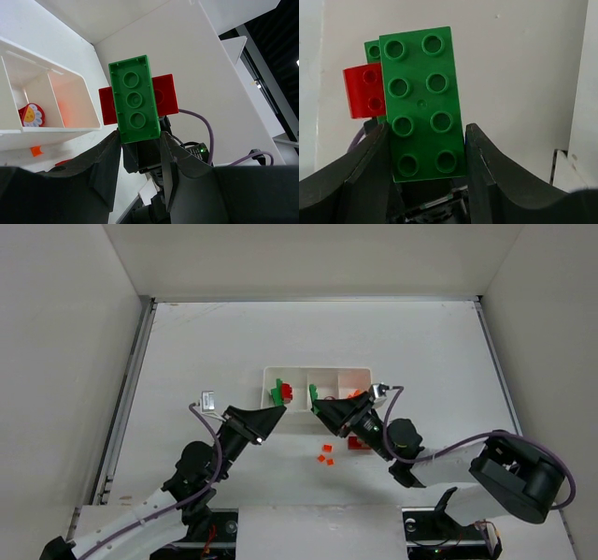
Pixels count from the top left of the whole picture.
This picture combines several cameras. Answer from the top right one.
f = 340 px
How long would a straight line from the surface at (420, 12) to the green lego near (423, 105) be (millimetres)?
~610 mm
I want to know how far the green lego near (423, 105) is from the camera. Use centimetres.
Roughly 13.7 cm from the viewpoint.
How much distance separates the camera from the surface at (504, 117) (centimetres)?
It's 74.5 cm away.
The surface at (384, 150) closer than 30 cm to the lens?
Yep.
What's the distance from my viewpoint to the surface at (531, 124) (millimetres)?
About 746 mm from the camera.
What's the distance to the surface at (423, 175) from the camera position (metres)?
Roughly 0.138 m.
